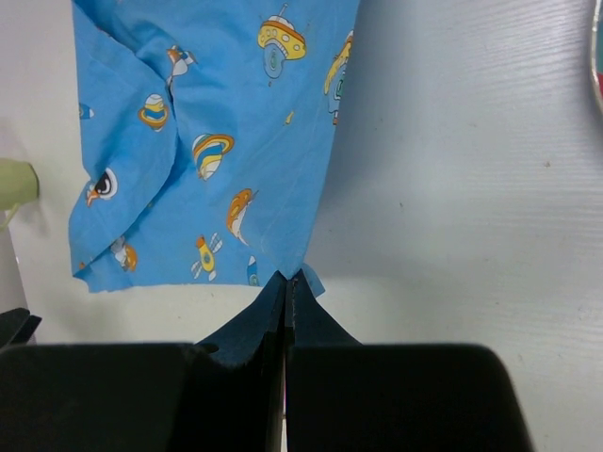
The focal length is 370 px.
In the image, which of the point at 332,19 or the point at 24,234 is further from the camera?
the point at 24,234

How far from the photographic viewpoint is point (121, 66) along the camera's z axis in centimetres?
36.2

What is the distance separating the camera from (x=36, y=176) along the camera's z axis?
0.545 meters

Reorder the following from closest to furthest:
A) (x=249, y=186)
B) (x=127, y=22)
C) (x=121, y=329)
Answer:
(x=249, y=186), (x=127, y=22), (x=121, y=329)

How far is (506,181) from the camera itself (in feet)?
0.696

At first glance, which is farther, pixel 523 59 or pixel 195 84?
pixel 195 84

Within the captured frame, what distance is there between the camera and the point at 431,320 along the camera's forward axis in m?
0.254

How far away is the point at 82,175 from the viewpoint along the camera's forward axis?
470 millimetres

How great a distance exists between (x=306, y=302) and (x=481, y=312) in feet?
0.575

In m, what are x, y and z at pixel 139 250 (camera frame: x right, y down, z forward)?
(-0.190, 0.025, 0.432)

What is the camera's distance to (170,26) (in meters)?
0.314

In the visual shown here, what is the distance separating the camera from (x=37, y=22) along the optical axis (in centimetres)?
45.1

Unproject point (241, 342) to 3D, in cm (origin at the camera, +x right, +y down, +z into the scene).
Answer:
(-1.3, 2.4, 7.8)

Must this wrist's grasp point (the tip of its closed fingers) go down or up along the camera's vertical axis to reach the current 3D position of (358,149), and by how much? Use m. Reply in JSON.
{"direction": "up", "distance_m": 0.073}

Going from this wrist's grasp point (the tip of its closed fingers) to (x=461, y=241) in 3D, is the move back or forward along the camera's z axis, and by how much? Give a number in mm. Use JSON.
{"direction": "forward", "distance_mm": 84}

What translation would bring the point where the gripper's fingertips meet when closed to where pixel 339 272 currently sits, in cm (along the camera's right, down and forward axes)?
(3.3, 1.4, 13.7)

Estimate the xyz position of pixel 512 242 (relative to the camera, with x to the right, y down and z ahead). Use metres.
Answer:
(0.123, 0.008, 0.217)

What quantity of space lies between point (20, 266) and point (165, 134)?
1.675 feet

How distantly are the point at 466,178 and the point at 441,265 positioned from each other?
58 mm

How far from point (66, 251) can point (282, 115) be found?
1.473 ft

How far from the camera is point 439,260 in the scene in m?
0.242

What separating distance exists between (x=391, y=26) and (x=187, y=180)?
22.5 centimetres

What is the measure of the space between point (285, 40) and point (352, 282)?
180 mm

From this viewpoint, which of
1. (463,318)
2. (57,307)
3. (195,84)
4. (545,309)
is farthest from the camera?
(57,307)

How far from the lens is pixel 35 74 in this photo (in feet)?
1.577

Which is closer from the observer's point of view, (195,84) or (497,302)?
(497,302)

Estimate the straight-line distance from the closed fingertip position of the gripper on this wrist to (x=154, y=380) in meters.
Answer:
0.118
